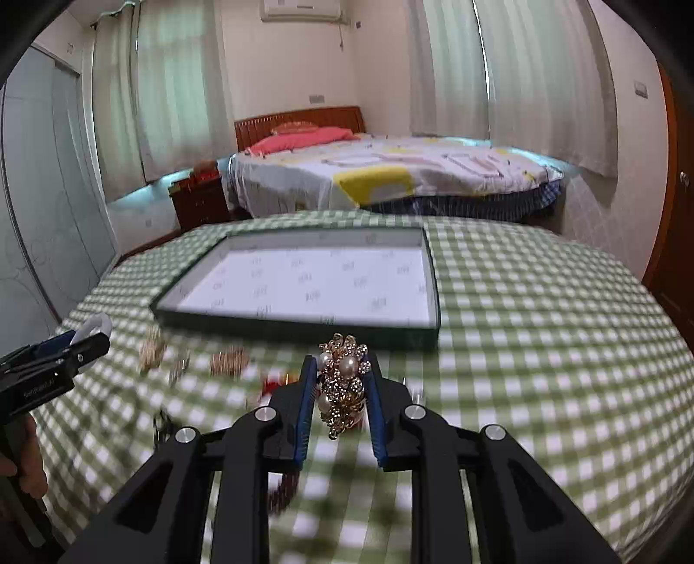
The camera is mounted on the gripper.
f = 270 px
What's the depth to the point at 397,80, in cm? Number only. 173.6
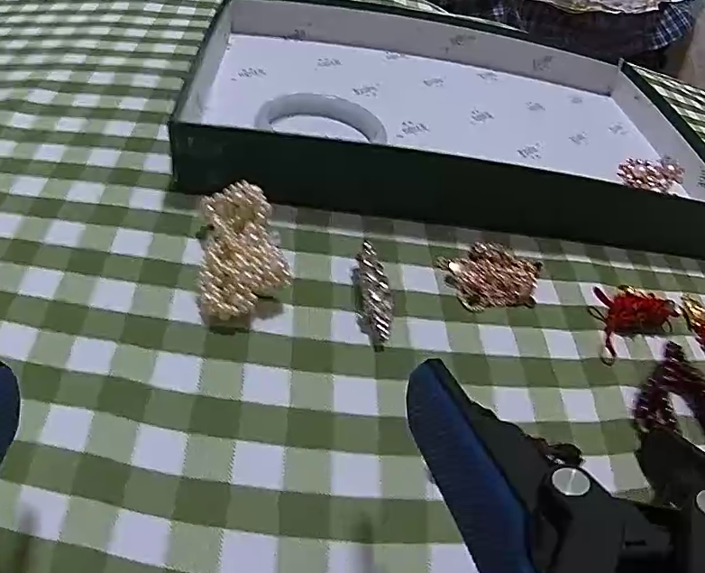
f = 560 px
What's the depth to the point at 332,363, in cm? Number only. 18.4
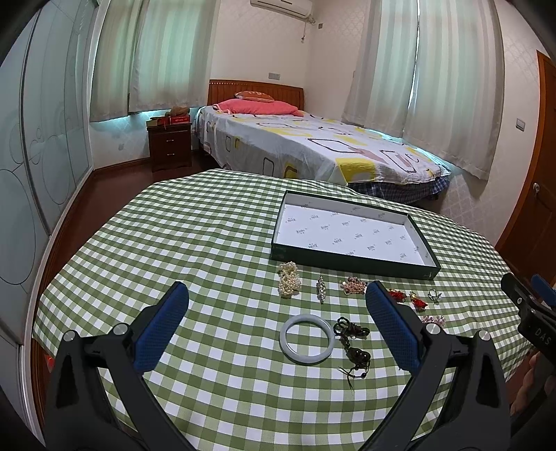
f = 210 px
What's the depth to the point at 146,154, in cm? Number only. 201.7
